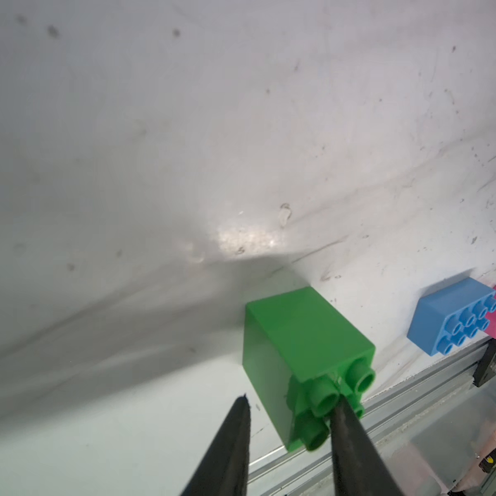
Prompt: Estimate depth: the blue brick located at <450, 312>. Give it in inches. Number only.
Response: 6.9

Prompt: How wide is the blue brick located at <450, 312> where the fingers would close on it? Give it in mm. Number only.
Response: 36

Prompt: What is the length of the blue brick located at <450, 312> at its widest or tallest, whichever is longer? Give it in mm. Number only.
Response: 70

